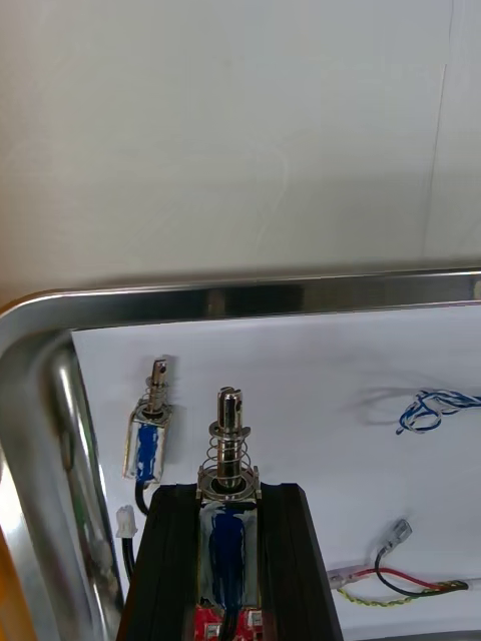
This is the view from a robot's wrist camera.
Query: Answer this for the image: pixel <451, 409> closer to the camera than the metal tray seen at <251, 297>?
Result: no
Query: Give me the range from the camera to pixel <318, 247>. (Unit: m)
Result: 0.149 metres
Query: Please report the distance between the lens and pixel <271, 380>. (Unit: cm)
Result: 16.4 centimetres
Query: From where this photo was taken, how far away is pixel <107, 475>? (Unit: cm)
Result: 17.3 centimetres
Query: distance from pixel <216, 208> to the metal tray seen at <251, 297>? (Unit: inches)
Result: 1.6 inches
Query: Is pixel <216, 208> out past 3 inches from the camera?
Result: yes
